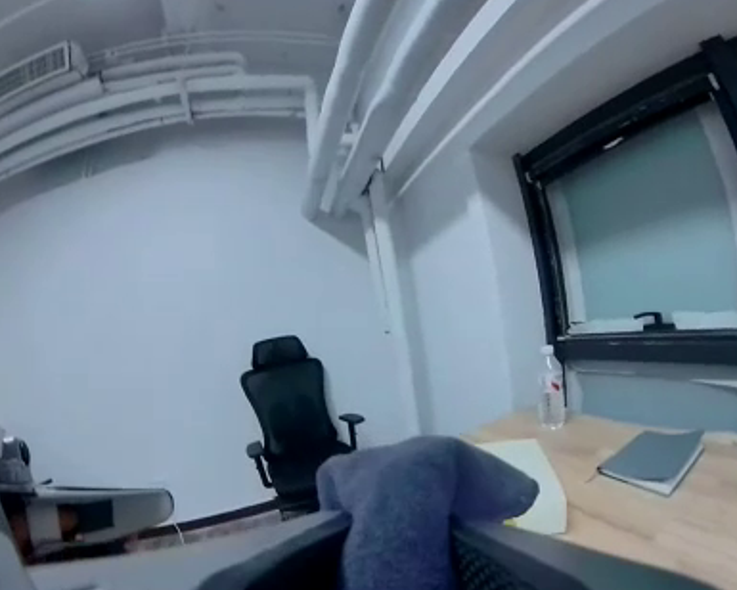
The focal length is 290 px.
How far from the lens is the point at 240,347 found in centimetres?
180.4

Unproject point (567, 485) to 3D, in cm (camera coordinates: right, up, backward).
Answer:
(36.0, -32.7, -37.1)

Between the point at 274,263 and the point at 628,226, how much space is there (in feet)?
6.391

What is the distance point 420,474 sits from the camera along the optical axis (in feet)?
0.265

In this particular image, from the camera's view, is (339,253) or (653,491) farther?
(339,253)

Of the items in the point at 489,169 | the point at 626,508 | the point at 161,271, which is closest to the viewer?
the point at 626,508

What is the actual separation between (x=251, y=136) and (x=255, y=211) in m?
0.632

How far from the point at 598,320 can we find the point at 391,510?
1311 millimetres

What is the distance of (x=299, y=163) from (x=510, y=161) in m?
1.524

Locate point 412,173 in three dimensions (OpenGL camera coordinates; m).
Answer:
(0.245, 0.721, -1.702)

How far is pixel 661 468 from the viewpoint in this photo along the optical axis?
0.288 meters

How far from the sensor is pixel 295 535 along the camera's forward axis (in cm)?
6.3

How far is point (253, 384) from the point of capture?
1.654m

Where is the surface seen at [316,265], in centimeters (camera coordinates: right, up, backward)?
(-36.1, 21.2, -207.6)

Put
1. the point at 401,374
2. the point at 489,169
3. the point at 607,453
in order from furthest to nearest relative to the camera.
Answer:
the point at 401,374, the point at 489,169, the point at 607,453

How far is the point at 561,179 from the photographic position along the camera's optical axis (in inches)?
44.53

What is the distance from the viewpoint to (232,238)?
1.946m

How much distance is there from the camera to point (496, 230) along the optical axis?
1.157 m

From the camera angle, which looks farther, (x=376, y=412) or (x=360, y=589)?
(x=376, y=412)

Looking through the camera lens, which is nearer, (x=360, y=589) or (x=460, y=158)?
(x=360, y=589)

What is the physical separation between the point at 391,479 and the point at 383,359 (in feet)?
6.638

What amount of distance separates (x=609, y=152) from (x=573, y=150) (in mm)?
143

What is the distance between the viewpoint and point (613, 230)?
924 millimetres
